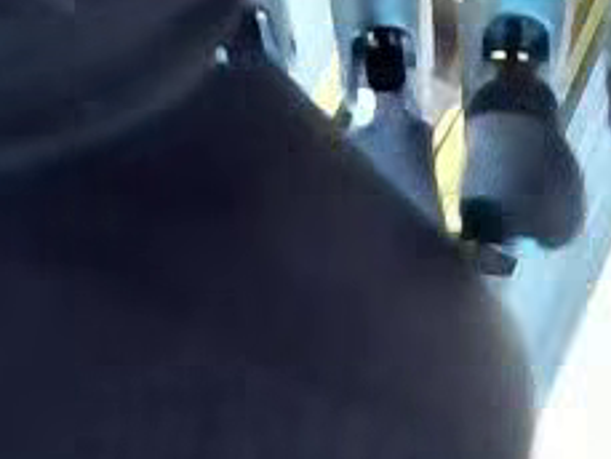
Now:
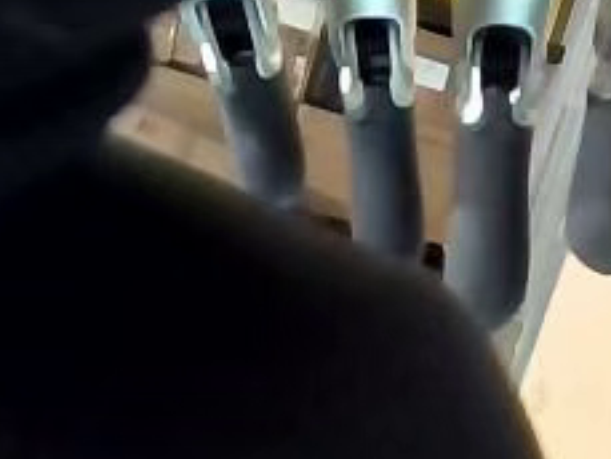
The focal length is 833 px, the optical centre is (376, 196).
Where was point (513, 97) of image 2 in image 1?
moved
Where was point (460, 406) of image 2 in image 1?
on the gripper
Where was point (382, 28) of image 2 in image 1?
on the gripper
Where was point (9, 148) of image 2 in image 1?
on the gripper
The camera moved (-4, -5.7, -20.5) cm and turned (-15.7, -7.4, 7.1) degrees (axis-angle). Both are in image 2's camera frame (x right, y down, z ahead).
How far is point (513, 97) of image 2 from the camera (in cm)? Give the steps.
In image 1: it moved, so can't triangulate
Estimated depth ~ 15.1 cm
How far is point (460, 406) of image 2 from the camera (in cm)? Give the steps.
In image 1: it moves with the camera, so can't triangulate
Estimated depth ~ 7.4 cm
